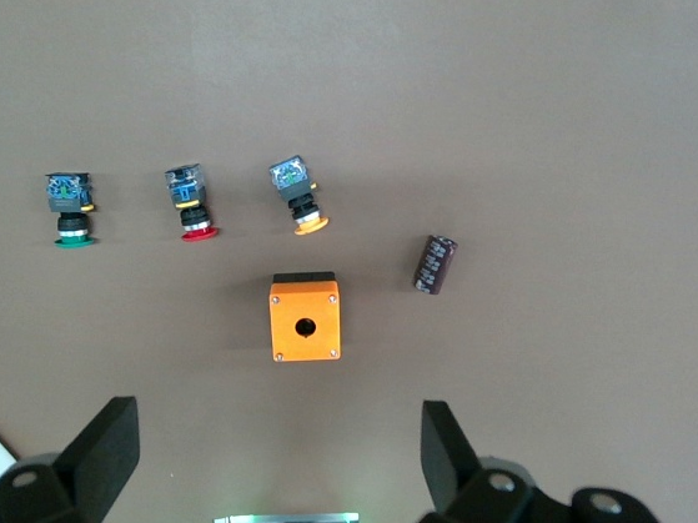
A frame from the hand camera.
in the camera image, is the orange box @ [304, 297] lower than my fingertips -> No
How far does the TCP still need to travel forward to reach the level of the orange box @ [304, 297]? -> About 0.34 metres
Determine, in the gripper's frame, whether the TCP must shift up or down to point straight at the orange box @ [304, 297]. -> Down
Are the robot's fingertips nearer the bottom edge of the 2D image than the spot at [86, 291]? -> Yes
